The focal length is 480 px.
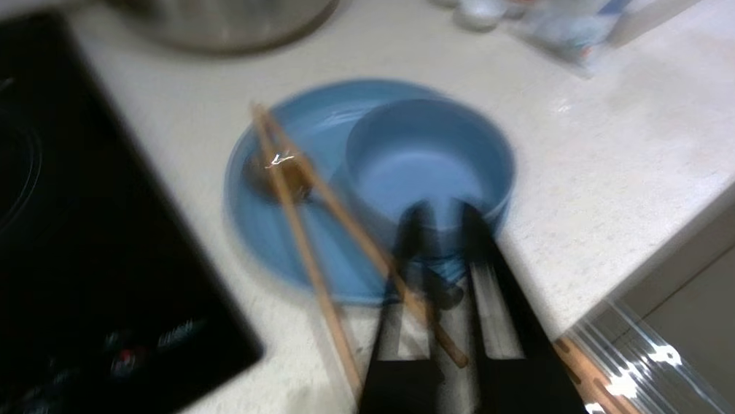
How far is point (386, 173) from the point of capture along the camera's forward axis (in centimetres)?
37.2

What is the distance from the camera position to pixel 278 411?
0.895 feet

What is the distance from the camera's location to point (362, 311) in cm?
31.0

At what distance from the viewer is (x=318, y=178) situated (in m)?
0.36

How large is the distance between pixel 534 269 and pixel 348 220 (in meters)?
0.14

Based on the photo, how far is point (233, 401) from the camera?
277mm

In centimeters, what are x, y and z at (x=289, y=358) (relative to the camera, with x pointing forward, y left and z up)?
(29.2, 4.8, -9.5)

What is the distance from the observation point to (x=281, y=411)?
27.3 centimetres

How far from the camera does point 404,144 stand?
0.38 m

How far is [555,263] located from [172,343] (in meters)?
0.26

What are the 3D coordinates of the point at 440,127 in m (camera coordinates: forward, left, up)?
(0.376, -0.058, 0.063)

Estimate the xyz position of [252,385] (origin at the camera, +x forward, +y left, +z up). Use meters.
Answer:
(0.283, 0.069, -0.107)

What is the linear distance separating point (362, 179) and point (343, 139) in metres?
0.05

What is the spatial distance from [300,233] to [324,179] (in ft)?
0.18

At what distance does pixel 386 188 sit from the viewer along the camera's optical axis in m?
0.36

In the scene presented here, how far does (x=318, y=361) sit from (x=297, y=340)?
0.063ft

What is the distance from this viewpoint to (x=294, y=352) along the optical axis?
294 mm
